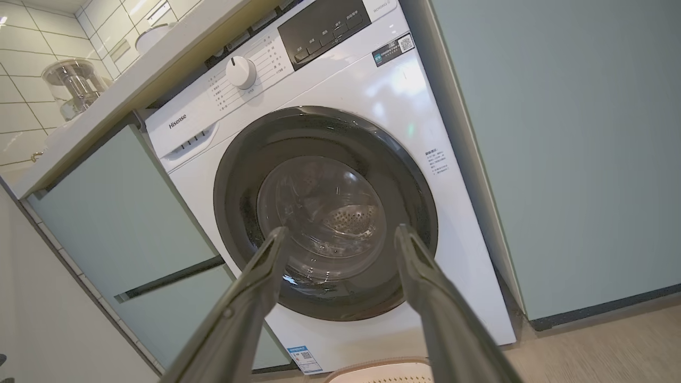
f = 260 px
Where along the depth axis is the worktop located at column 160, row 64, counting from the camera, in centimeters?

49.8

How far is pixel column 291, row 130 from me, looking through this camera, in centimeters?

47.7

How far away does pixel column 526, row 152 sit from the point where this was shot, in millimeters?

448

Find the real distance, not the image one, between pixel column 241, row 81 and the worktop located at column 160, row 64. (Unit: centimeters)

17.2

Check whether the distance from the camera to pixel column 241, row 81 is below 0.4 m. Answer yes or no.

no

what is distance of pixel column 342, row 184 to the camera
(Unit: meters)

0.548

